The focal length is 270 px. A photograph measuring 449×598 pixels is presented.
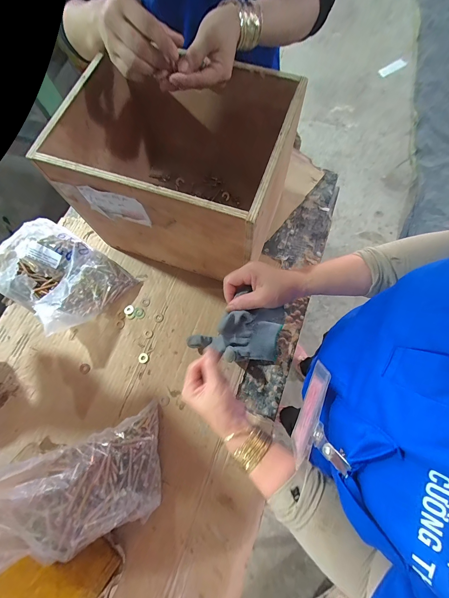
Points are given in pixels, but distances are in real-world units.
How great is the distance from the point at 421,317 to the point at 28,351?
64.5 centimetres

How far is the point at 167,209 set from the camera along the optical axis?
37.0cm

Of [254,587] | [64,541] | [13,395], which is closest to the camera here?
[64,541]

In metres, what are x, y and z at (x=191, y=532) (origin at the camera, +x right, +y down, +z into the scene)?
(-0.053, 0.382, 0.428)

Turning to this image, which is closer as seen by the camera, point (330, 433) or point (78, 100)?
point (330, 433)

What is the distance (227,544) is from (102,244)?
2.022 ft

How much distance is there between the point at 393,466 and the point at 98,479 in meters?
0.378

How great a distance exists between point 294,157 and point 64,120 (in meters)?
0.472

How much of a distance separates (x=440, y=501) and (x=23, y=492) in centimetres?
45.6

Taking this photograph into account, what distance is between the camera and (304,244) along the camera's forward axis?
0.583 m

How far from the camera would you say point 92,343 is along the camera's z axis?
21.18 inches

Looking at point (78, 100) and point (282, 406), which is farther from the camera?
point (282, 406)

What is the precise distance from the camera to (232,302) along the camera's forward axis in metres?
0.379

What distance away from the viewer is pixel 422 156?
1701mm

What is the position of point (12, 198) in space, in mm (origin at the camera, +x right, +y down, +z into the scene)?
(-1398, -662, 1835)

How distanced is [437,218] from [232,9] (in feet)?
5.985

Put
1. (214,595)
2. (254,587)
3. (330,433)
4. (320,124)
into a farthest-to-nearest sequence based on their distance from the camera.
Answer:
(320,124), (254,587), (214,595), (330,433)

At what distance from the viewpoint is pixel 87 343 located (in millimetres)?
538

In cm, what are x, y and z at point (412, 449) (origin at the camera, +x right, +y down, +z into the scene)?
(12.1, 9.6, 16.4)

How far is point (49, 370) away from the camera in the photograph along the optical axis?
20.70 inches

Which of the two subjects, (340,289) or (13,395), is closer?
(340,289)

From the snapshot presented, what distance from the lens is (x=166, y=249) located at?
1.651 feet

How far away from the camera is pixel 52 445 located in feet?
1.590
